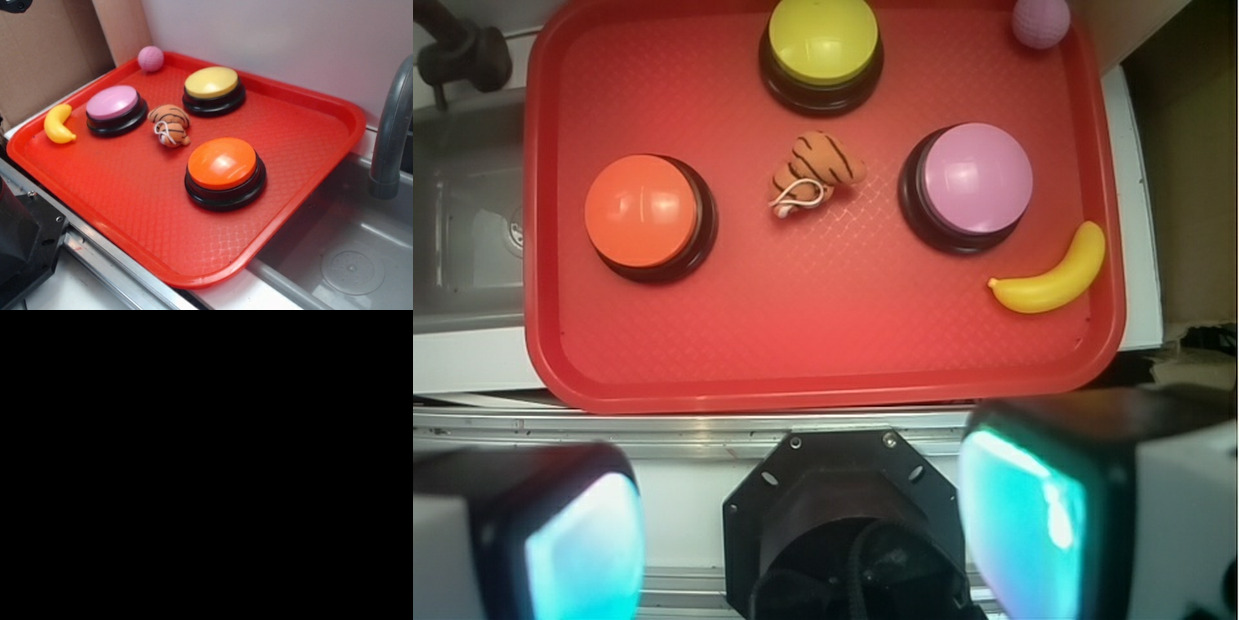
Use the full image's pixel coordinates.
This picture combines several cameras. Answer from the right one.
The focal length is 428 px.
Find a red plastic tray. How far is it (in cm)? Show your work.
Position in the image: (800, 350)
Endpoints: (525, 207), (1115, 207)
Size in the image = 1115 - 525 = 590 px
Real size ≈ 41.1 cm
Distance = focal length · real size / size in the image = 428 · 41.1 / 590 = 29.8 cm
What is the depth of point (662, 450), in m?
0.283
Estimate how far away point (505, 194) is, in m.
0.292
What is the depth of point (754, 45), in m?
0.301
